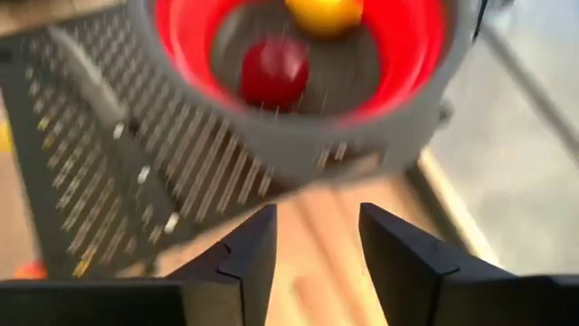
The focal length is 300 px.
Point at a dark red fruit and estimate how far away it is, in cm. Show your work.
Position in the image: (276, 66)
Edge pixels: (242, 68), (308, 78)
Apparent span = √((308 - 242)² + (78 - 68)²) = 67 px
Real span ≈ 4.8 cm
Distance from the camera = focal length × real span / apparent span = 300 × 4.8 / 67 = 21.5 cm
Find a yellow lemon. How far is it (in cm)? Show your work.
Position in the image: (327, 17)
Edge pixels: (295, 18), (361, 18)
Apparent span = 361 - 295 = 66 px
Real span ≈ 5.4 cm
Distance from the camera = focal length × real span / apparent span = 300 × 5.4 / 66 = 24.5 cm
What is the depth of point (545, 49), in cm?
158.9
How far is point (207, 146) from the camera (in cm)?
21.6
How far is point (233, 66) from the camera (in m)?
0.230
